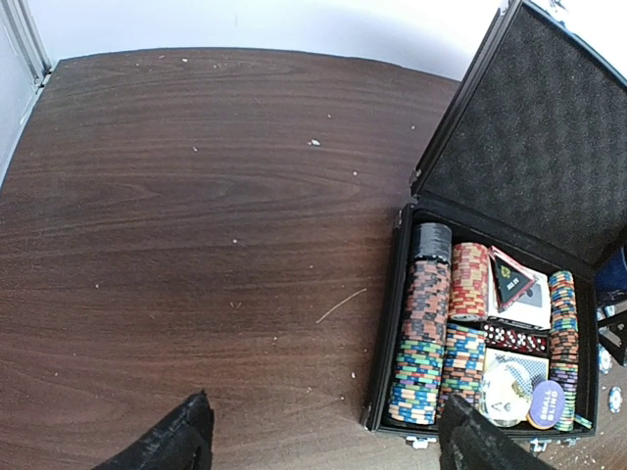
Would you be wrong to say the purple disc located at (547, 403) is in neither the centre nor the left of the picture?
No.
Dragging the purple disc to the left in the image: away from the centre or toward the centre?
Toward the centre.
